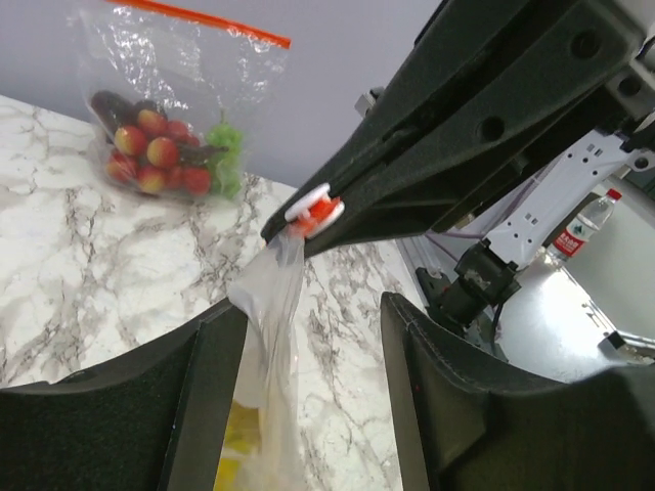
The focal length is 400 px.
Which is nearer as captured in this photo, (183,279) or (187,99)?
(183,279)

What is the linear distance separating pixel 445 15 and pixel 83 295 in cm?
40.3

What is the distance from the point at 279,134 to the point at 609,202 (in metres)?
0.85

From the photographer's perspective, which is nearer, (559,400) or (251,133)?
(559,400)

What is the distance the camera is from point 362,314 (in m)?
0.56

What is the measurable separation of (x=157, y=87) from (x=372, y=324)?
415 mm

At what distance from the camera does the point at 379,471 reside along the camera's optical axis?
0.40 metres

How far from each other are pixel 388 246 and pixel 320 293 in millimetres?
230

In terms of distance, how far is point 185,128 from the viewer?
52.4 centimetres

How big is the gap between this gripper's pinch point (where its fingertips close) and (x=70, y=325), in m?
0.32

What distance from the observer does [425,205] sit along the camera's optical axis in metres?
0.16

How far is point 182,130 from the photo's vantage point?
526 mm

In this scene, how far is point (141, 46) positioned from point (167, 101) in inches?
2.60

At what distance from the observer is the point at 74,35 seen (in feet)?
1.50

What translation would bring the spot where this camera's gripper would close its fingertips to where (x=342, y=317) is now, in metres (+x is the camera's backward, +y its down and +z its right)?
(-0.391, 0.071, 0.022)

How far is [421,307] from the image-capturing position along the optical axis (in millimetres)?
641

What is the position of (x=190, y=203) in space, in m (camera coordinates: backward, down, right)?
(-0.572, -0.068, -0.201)

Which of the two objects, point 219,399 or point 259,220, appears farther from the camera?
point 259,220

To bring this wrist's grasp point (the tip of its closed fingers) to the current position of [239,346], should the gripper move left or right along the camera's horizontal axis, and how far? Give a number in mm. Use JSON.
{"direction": "left", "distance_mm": 24}

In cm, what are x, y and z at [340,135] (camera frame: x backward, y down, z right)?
(-73.5, -21.1, 1.6)

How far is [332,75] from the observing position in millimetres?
663

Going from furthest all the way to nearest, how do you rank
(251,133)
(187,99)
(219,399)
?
(251,133) → (187,99) → (219,399)

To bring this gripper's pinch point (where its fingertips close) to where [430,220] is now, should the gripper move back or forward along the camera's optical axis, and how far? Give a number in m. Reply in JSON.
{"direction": "forward", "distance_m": 0.030}

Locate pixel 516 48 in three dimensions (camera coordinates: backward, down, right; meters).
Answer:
(-0.124, -0.063, 0.058)

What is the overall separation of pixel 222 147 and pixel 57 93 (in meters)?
0.29

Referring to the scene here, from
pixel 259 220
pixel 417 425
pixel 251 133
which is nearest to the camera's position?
pixel 417 425

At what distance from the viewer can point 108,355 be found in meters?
0.36
